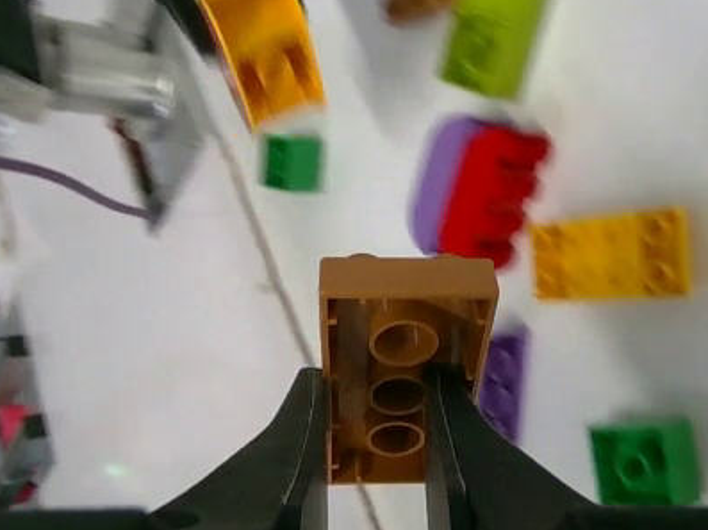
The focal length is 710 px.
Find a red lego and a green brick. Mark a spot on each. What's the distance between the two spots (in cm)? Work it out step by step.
Red lego: at (496, 179), depth ≈ 28.1 cm
Green brick: at (496, 25), depth ≈ 28.7 cm
Difference in the image plane ≈ 6.4 cm
Depth difference = 28.7 − 28.1 = 0.6 cm
Straight-line distance = √(difference in the image plane² + depth difference²) = √(6.4² + 0.6²) = 6.4 cm
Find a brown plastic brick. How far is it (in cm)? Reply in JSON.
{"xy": [393, 313], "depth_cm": 12.5}
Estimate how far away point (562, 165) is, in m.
0.289
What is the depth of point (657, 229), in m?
0.242
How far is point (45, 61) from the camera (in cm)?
46.8
